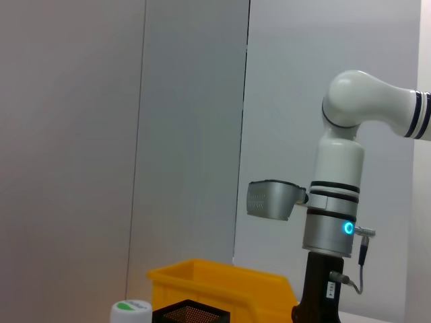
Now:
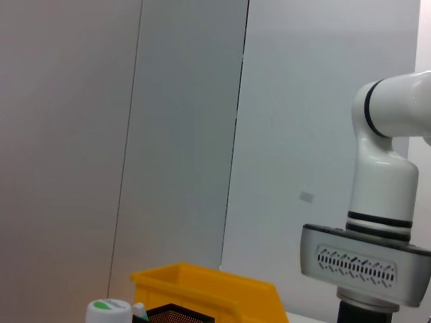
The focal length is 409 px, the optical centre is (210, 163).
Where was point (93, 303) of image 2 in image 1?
[116, 305]
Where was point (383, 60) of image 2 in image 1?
[385, 50]
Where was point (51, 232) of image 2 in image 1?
[69, 236]
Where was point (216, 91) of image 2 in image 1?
[221, 88]
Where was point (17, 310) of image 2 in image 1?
[41, 312]
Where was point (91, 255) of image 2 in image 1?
[108, 256]
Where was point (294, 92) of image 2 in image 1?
[298, 86]
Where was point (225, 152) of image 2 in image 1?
[233, 148]
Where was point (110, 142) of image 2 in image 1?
[121, 146]
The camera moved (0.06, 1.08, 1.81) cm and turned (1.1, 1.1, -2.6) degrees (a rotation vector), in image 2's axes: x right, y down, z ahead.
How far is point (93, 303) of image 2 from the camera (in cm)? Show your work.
Match in image 1: (116, 305)
Lens distortion: small
Corrected for the turn = (116, 305) rotated by (-1.1, -1.1, 2.6) degrees = (100, 310)
Parallax in x = 100 − 93 = 7 px, too small to triangulate
Depth ≈ 29.6 cm
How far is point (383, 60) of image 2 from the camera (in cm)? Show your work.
Match in image 1: (385, 50)
Lens distortion: small
Corrected for the turn = (385, 50) rotated by (-1.1, -1.1, 2.6) degrees = (380, 67)
Parallax in y = 67 − 60 = 7 px, too small to triangulate
Depth ≈ 91.5 cm
